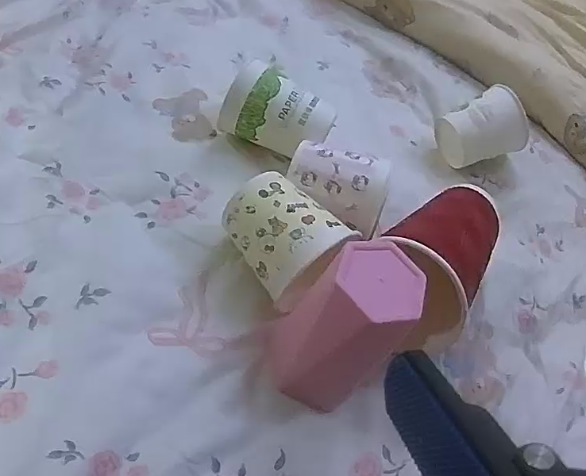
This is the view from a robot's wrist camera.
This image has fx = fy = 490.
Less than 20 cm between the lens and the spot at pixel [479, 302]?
no
